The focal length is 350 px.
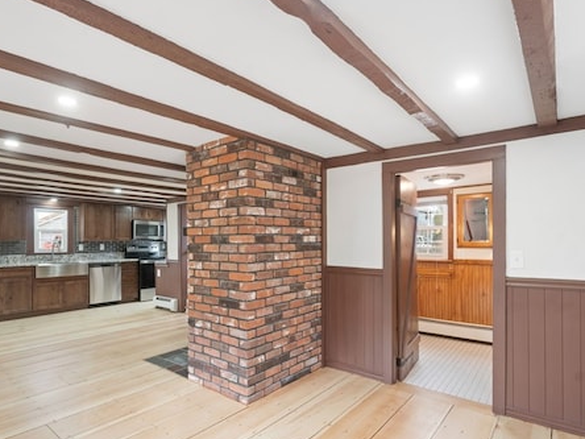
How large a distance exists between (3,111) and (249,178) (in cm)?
172

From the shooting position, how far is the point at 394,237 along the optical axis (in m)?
3.41

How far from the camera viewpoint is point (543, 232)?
2.74 m

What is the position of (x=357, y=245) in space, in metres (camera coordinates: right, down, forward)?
(0.62, 0.27, 3.56)

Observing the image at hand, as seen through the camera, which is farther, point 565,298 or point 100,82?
point 565,298

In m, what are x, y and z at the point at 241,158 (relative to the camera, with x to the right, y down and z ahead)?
(-0.43, -0.49, 2.90)

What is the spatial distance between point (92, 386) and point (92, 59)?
2.78m

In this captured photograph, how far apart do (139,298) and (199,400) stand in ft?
17.6

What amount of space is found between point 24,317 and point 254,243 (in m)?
5.36

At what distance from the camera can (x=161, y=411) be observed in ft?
8.39

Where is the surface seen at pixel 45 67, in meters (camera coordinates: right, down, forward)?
(-1.20, -0.73, 1.65)

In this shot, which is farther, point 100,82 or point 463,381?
point 463,381

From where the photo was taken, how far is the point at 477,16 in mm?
1471

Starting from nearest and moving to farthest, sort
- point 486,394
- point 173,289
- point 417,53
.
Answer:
1. point 417,53
2. point 486,394
3. point 173,289

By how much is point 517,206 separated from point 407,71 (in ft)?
5.21

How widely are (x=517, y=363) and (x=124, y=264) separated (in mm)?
6887

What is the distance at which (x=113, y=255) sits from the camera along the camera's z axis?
25.1 ft

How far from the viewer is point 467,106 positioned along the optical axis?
2409 millimetres

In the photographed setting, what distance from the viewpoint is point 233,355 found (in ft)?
9.29

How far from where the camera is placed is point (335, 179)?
3728 millimetres

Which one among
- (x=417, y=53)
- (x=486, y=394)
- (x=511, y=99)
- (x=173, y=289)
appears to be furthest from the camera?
(x=173, y=289)

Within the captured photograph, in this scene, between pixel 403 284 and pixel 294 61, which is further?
pixel 403 284

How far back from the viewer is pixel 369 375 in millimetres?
3374
